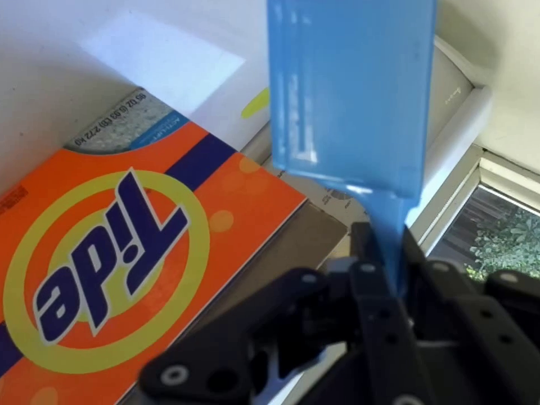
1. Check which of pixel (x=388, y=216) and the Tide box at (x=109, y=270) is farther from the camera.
the Tide box at (x=109, y=270)
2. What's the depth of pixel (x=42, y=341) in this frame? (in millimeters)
about 250 mm
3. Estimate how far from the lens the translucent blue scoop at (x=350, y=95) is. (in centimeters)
about 14.1 cm
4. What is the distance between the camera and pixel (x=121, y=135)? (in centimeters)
about 31.9 cm
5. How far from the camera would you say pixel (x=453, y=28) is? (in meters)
about 0.626 m
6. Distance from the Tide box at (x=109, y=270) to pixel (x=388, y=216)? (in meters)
about 0.186 m
